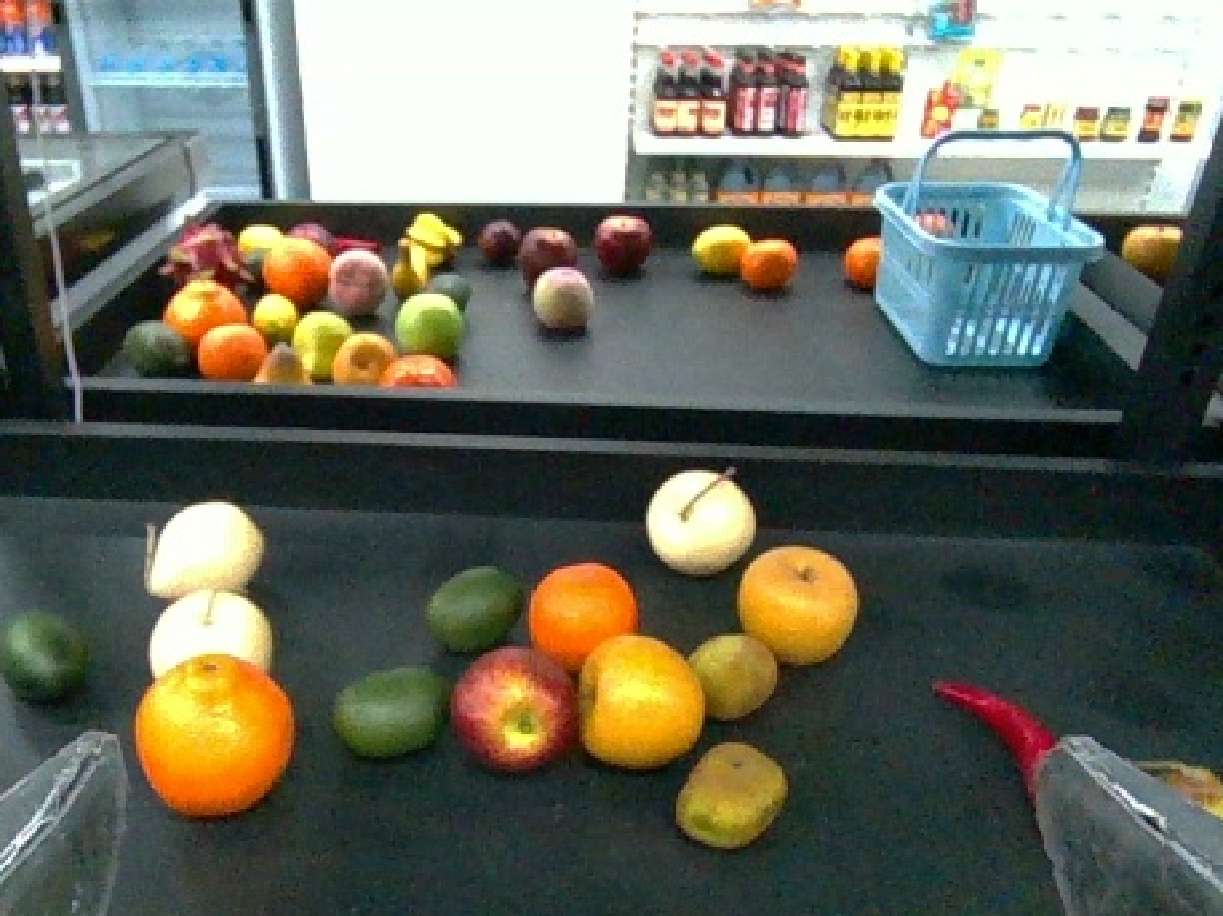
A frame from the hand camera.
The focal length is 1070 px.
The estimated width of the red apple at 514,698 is 7.9 cm.
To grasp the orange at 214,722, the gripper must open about 9.3 cm.
